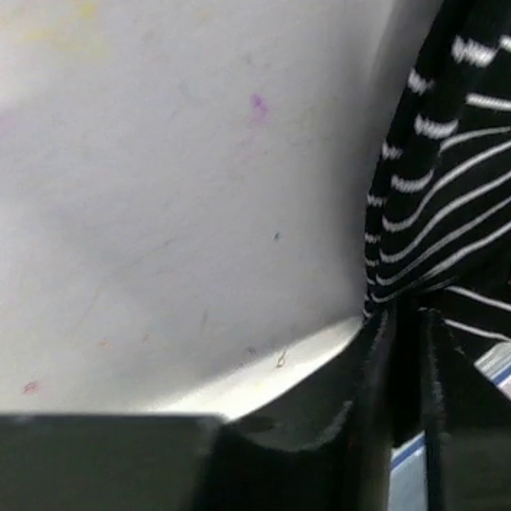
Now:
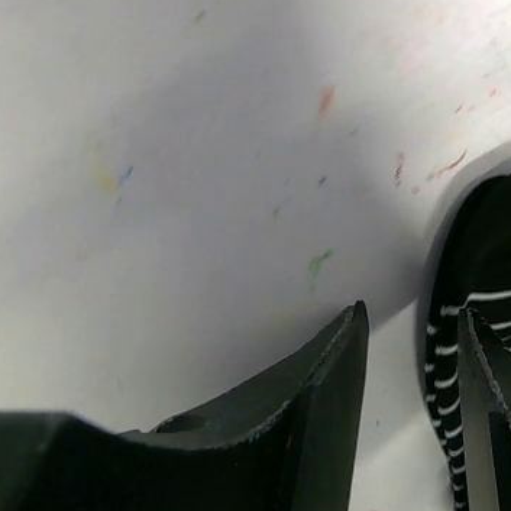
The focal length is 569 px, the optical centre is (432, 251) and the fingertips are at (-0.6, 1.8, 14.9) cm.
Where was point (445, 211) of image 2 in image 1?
out of view
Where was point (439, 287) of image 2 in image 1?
out of view
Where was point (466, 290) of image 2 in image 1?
[505, 23]
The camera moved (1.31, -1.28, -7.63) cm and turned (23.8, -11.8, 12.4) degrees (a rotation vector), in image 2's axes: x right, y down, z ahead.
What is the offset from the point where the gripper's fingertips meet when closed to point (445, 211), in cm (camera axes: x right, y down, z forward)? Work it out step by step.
Same point in image 1: out of view, so can't triangulate
Estimated depth ≈ 15.8 cm
Right of the camera = (x − centre x) × depth ÷ focal length = (445 − 432) × 15.8 ÷ 569 = 0.4 cm
Down from the camera = (y − centre y) × depth ÷ focal length = (211 − 251) × 15.8 ÷ 569 = -1.1 cm
Offset = (right, down, depth) − fingertips = (0.4, -1.1, 15.8) − (-0.6, 1.8, 14.9) = (1.0, -2.9, 0.9) cm
Between the fingers? no
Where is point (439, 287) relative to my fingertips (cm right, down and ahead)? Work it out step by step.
Same point in image 1: out of view, so can't triangulate
Estimated depth ≈ 15.9 cm
Right of the camera = (x − centre x) × depth ÷ focal length = (439 − 432) × 15.9 ÷ 569 = 0.2 cm
Down from the camera = (y − centre y) × depth ÷ focal length = (287 − 251) × 15.9 ÷ 569 = 1.0 cm
Offset = (right, down, depth) − fingertips = (0.2, 1.0, 15.9) − (-0.6, 1.8, 14.9) = (0.8, -0.8, 1.0) cm
Between the fingers? maybe
